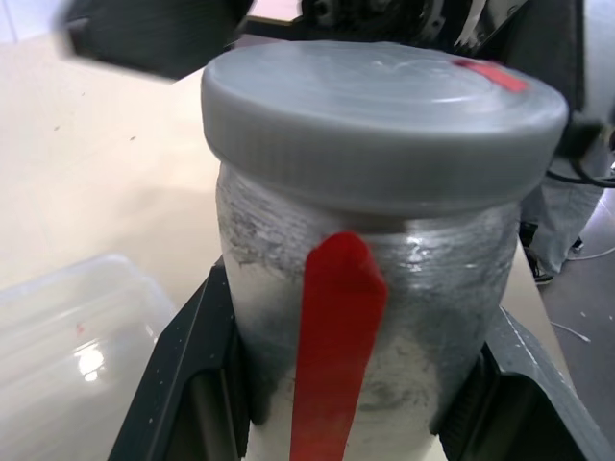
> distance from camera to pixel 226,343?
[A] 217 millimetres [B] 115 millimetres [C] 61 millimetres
[C] 61 millimetres
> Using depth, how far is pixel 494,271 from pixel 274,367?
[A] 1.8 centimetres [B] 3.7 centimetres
[B] 3.7 centimetres
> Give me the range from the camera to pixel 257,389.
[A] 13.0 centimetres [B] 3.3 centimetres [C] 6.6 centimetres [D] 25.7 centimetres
[C] 6.6 centimetres
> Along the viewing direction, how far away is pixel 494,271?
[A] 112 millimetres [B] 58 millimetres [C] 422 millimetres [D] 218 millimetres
[B] 58 millimetres
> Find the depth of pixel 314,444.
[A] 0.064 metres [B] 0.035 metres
[A] 0.064 metres
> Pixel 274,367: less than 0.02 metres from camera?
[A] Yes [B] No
[B] No
